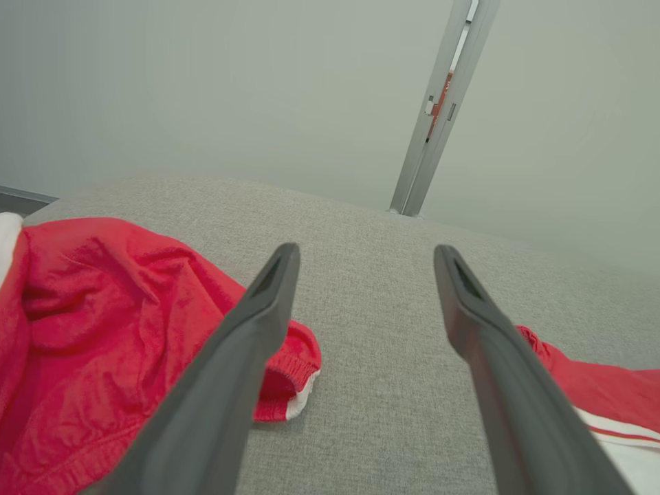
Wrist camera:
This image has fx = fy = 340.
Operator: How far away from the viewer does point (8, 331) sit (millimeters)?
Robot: Maybe 169 mm.
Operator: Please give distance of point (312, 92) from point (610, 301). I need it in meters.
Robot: That's roughly 0.606 m.
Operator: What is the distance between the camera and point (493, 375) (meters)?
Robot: 0.065 m.
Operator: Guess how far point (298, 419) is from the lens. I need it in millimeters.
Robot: 199 mm or so.
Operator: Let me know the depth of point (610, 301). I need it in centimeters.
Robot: Roughly 37.1 cm.
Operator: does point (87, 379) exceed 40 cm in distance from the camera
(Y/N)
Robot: N
